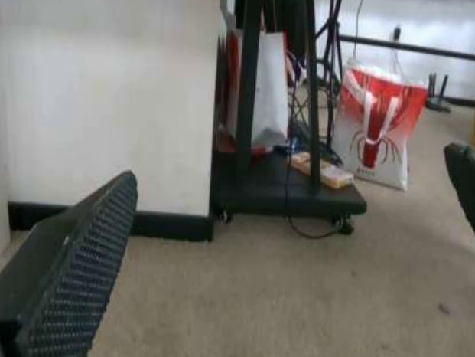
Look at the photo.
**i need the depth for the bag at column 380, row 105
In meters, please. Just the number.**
1.30

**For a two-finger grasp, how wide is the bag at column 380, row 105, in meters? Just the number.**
0.26

